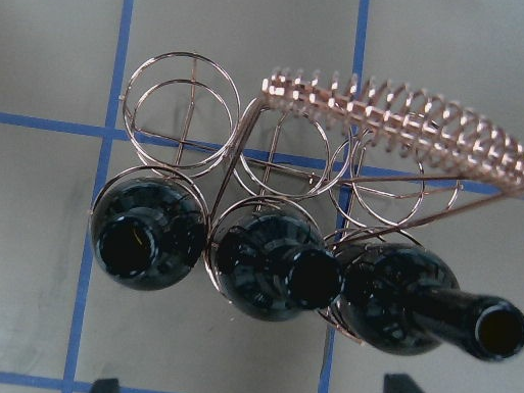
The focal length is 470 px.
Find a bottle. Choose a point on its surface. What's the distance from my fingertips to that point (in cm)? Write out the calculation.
Where the fingertips would meet: pixel (249, 390), depth ≈ 16.0 cm
Bottle: pixel (402, 302), depth ≈ 27.6 cm
Forward = object depth - fingertip depth = 27.6 - 16.0 = 11.6 cm
Right of the fingertips ≈ 9.8 cm
Down from the fingertips ≈ -0.8 cm
Straight-line distance = √(forward² + right² + down²) = √(11.6² + 9.8² + (-0.8)²) = 15.2 cm
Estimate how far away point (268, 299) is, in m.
0.282
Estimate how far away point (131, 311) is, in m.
0.443
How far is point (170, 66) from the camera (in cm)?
46.1
